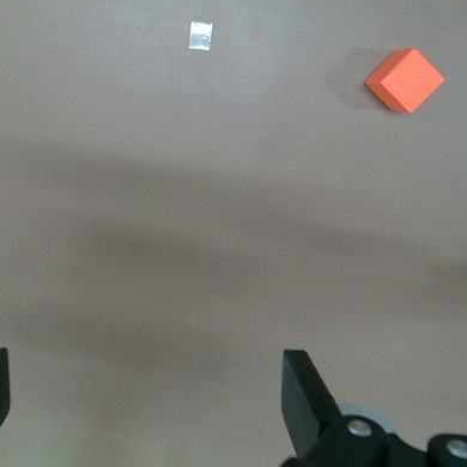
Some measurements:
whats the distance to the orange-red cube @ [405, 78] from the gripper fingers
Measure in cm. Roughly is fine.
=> My estimate: 45 cm.
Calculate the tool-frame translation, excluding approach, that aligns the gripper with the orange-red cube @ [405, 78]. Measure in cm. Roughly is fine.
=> Shift 25 cm right and 15 cm up.
